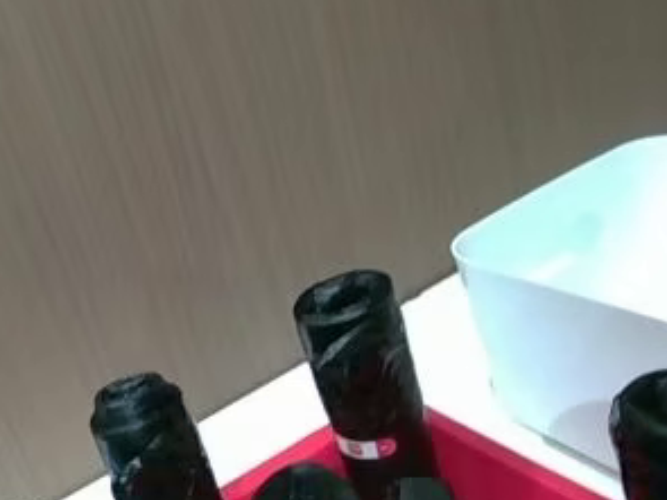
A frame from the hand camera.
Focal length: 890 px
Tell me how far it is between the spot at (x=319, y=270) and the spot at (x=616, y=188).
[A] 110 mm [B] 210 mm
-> [B] 210 mm
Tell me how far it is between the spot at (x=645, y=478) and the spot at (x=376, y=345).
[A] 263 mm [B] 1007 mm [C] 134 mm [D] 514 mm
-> [C] 134 mm
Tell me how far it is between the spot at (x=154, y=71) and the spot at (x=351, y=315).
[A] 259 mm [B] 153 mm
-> [A] 259 mm
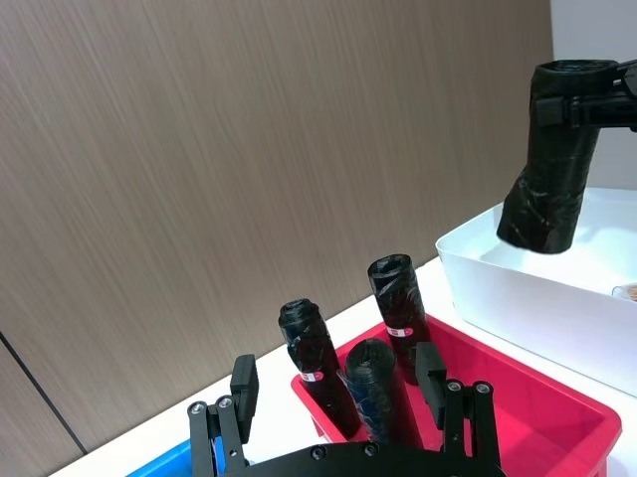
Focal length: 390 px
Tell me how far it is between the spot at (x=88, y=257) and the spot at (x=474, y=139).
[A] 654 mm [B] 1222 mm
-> [A] 654 mm
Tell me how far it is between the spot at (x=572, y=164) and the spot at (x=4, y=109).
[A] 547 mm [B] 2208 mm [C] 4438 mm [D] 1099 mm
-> [A] 547 mm
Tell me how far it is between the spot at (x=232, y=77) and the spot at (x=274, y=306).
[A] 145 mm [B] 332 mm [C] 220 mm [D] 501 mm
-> [B] 332 mm
